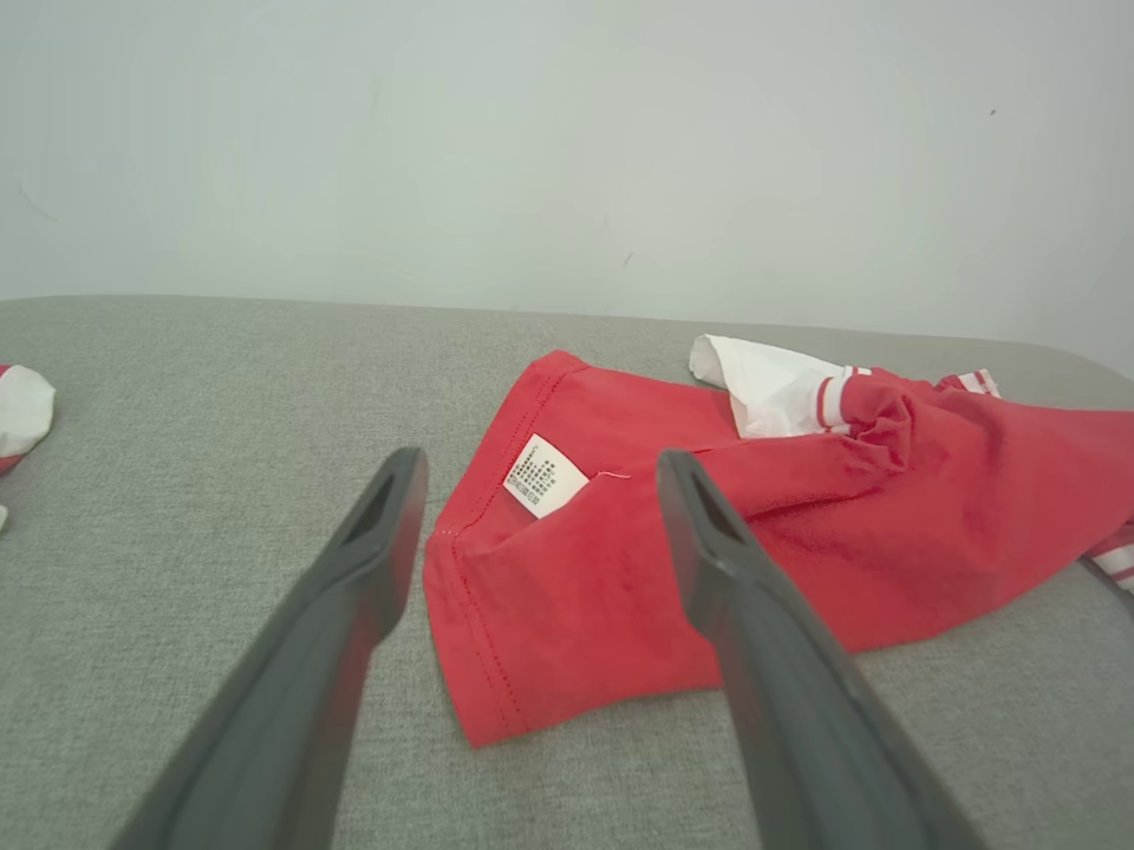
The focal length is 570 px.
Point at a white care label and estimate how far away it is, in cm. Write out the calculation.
Position in the image: (543, 479)
Edge pixels: (520, 501), (563, 455)
Apparent size = sqrt((563 - 520)^2 + (501 - 455)^2) = 63 px
Actual size: about 2.6 cm
Distance = focal length * actual size / apparent size = 570 * 2.6 / 63 = 23.5 cm
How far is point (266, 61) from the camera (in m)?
0.497
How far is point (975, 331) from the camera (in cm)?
77.0
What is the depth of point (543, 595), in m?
0.194
